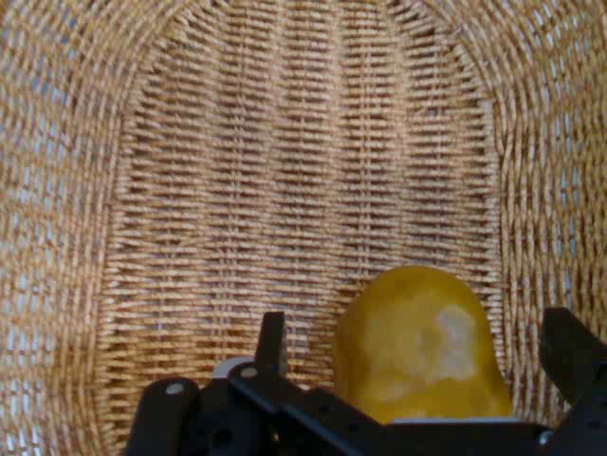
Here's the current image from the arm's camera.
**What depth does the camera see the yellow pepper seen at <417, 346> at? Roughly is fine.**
20 cm

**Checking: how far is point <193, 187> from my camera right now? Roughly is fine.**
26 cm

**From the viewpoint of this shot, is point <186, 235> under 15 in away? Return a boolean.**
true

